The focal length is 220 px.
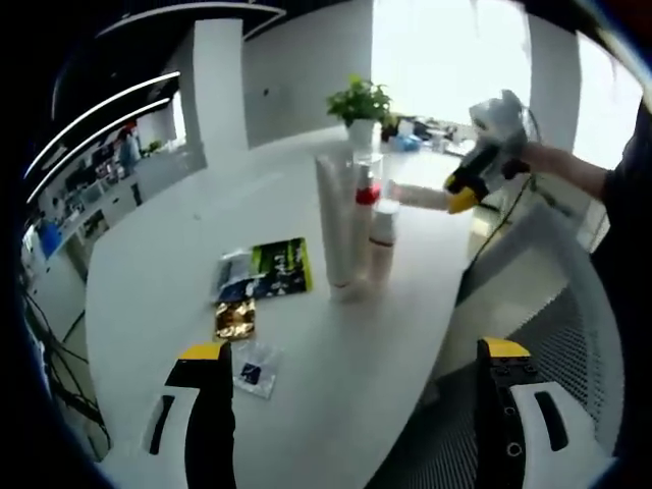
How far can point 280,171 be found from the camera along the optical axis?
677 mm

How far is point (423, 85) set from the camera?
162.3 cm

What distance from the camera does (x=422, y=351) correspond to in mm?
214

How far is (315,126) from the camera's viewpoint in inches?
95.96

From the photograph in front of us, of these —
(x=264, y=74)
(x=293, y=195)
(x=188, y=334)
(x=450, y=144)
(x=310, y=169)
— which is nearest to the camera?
(x=188, y=334)

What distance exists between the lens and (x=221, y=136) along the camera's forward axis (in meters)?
2.079

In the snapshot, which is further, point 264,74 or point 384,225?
point 264,74

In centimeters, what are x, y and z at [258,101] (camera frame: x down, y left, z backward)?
(-211.4, 125.1, -233.5)

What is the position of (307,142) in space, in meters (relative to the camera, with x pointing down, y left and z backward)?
(-0.597, 0.217, -1.070)

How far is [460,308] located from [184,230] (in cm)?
59.0

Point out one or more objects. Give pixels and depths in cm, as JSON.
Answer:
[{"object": "white table", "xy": [164, 275], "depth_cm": 30.5}]

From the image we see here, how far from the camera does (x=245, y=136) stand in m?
2.417

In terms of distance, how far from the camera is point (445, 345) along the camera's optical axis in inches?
8.64

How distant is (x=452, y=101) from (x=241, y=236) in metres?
2.285

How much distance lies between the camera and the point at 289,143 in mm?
1078

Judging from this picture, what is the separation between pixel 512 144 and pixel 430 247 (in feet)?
0.722

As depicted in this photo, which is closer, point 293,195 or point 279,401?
point 279,401

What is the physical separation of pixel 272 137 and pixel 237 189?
8.784 feet
